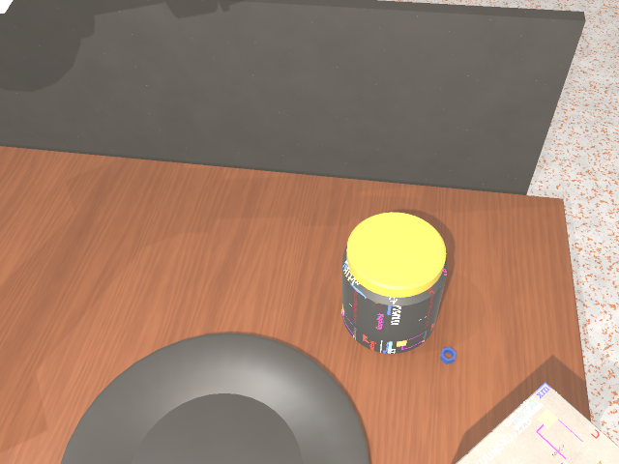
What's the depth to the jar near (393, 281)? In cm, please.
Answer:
49.7
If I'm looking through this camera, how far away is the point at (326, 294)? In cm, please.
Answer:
61.8
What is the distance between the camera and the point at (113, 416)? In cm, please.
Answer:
53.1
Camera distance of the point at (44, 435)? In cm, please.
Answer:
53.6
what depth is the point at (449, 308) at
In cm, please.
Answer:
60.3
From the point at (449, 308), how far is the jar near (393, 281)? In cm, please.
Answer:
13.1
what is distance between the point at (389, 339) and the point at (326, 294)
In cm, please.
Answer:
9.4
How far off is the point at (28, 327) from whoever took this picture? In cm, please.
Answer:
60.6
